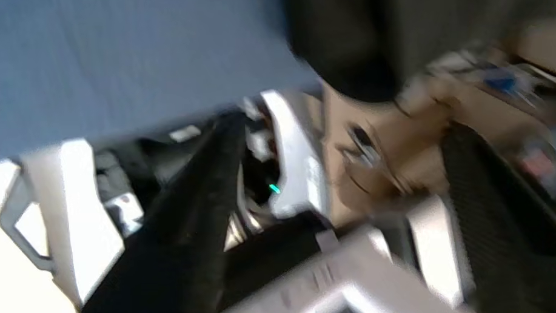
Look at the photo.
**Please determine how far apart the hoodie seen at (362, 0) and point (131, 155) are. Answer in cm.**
57.2 cm

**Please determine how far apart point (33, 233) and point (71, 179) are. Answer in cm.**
13.7 cm

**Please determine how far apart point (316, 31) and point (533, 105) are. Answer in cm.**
129.5 cm

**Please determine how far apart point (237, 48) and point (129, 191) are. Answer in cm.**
53.1 cm

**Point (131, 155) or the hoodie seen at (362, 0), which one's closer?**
the hoodie seen at (362, 0)

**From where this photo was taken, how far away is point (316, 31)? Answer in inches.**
9.1 in

